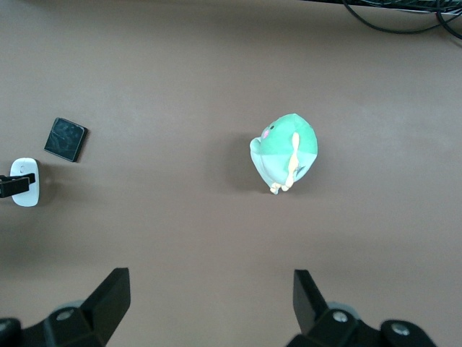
Tell me whether the pale green plush toy sits left of the fingers. Write 1 for yes and 0 for no.
0
distance camera the pale green plush toy
47.7 cm
Give the vertical distance between the gripper's pointing direction and the pale green plush toy in the hand-mounted camera view.
6.1 cm up
